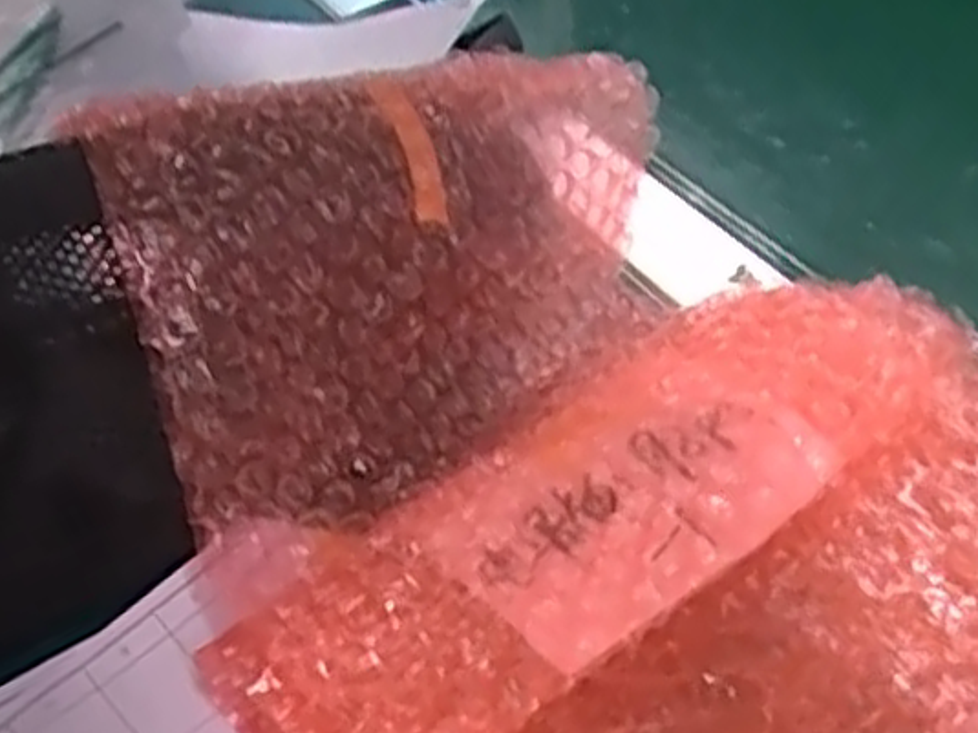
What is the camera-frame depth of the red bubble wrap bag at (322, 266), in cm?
34.6
